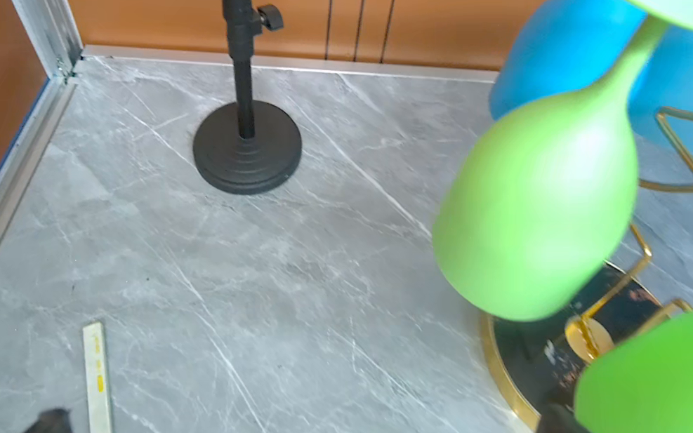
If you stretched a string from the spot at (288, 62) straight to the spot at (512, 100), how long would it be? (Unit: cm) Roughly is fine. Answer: 34 centimeters
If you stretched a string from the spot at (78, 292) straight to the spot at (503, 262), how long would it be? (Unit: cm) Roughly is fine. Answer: 34 centimeters
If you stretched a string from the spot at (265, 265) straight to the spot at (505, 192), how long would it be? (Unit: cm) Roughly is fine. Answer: 25 centimeters
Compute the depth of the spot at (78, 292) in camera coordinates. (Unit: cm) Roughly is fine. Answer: 39 centimeters
